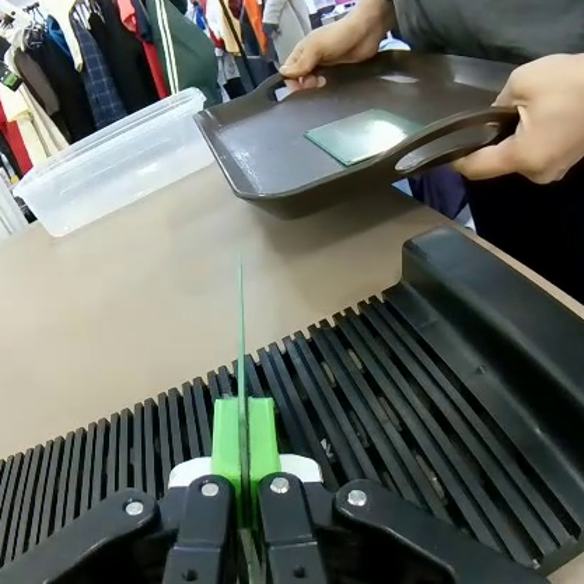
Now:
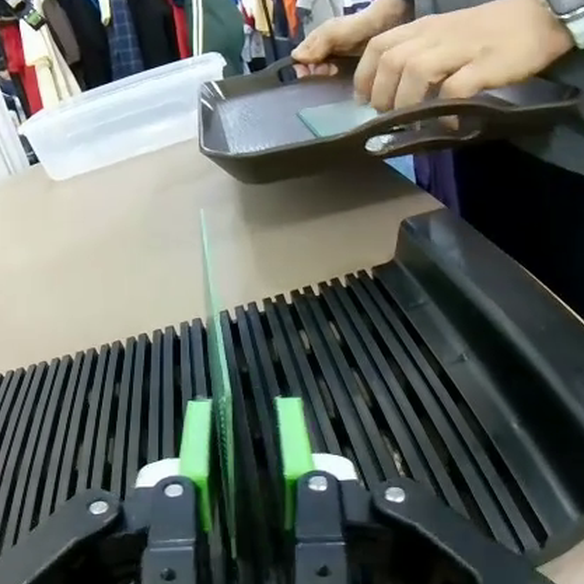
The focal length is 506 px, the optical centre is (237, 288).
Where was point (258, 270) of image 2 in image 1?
[272, 308]
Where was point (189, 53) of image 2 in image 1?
[167, 89]
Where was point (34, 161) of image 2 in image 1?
[31, 219]
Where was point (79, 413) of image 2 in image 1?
[125, 475]
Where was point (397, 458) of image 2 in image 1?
[434, 480]
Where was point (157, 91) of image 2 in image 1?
[143, 136]
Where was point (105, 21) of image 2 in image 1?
[79, 67]
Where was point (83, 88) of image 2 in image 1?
[68, 138]
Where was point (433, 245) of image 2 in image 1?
[438, 264]
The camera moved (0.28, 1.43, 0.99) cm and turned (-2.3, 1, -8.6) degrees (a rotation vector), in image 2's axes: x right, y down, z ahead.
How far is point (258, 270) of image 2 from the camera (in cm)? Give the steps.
Match in image 1: (272, 308)
Lens distortion: small
Without the rotation = (272, 308) rotated by (2.3, -1, 8.6) degrees = (261, 292)
Disparity in y = 292 - 270 = 22 px
Pixels from centre = 292 - 288 = 4 px
Depth = (focal length × move down - pixels from centre × move ahead) / disparity = (506 × 1.43 - 4 × 0.99) / 22 = (723.58 - 3.96) / 22 = 719.62 / 22 = 32.7 cm
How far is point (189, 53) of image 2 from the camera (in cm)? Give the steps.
Match in image 1: (167, 89)
Lens distortion: too large to triangulate
Depth by eye ≈ 169.8 cm
